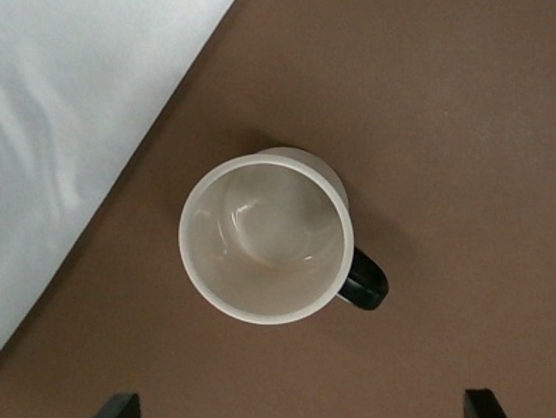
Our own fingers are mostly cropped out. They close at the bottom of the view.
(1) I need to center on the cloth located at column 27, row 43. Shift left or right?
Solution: left
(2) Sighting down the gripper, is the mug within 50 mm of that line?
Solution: Yes.
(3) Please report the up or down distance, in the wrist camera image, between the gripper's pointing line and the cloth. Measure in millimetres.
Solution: 140 up
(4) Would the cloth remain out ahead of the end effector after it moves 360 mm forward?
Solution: No.
